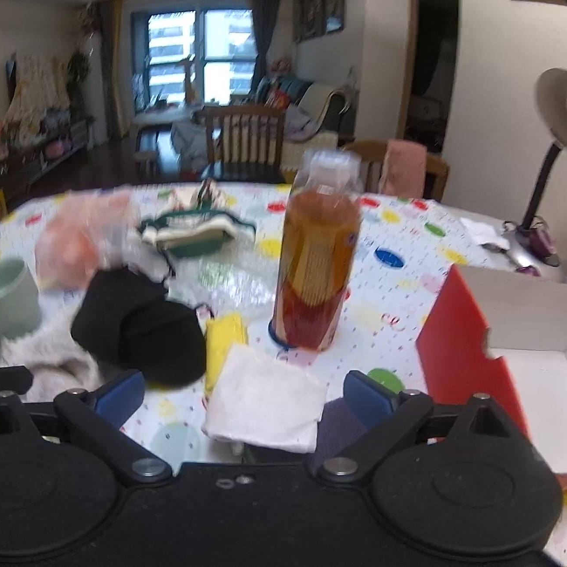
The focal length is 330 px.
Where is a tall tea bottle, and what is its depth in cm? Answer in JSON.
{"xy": [322, 219], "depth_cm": 23.4}
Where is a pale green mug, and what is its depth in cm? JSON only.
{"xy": [4, 294], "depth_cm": 25.7}
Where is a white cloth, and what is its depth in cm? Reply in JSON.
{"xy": [264, 402], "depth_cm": 22.2}
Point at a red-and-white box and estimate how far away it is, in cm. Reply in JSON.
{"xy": [520, 339], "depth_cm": 29.0}
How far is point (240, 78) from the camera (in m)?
3.816
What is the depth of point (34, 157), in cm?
248.1
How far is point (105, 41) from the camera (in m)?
3.073
